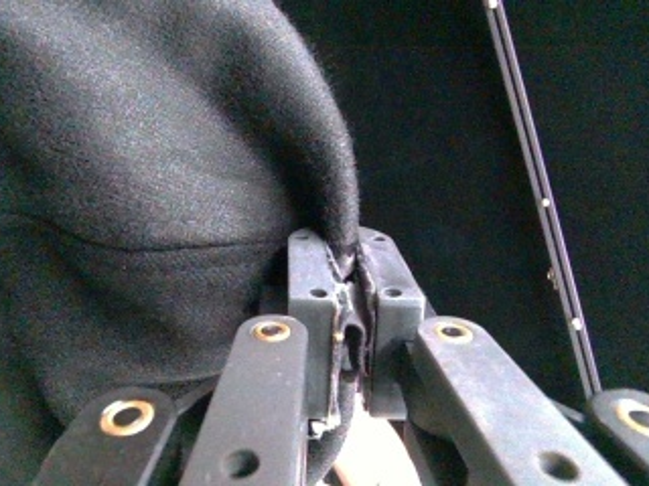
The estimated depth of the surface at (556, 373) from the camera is 120 cm.
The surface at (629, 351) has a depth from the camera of 111 cm.
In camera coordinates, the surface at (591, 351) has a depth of 115 cm.
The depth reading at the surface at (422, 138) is 121 cm.
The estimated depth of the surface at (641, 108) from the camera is 103 cm.
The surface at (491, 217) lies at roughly 119 cm from the camera.
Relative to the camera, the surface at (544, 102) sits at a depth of 109 cm.
